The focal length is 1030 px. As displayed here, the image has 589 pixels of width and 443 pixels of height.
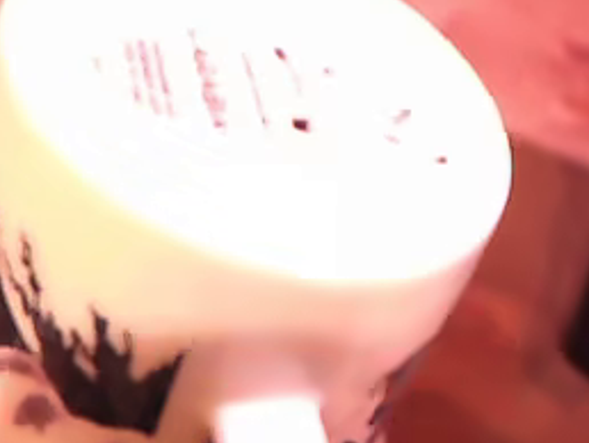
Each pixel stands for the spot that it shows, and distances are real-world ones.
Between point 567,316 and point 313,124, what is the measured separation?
139 mm

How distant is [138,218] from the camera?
0.108 m

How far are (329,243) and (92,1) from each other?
0.043 metres

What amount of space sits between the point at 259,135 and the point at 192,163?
0.037ft

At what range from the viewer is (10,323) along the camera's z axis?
123 millimetres

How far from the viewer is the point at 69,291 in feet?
0.380

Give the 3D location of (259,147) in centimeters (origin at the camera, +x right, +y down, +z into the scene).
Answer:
(-0.4, -0.9, 12.2)

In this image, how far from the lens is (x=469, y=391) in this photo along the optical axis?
22.0 cm

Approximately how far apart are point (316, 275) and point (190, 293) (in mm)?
14

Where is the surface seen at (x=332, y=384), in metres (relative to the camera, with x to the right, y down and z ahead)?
(0.005, 0.020, 0.127)

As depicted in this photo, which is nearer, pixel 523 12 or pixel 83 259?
pixel 83 259

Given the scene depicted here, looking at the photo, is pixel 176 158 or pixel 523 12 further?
pixel 523 12

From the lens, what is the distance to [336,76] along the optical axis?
0.139m

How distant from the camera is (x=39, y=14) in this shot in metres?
0.122

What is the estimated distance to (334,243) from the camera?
0.117 m

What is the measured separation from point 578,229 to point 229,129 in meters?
0.174

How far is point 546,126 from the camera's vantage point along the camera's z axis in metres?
0.306

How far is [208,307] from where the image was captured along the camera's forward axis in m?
0.114

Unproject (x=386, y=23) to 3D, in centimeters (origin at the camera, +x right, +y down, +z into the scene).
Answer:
(1.3, -2.9, 15.4)

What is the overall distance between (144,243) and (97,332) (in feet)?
0.049
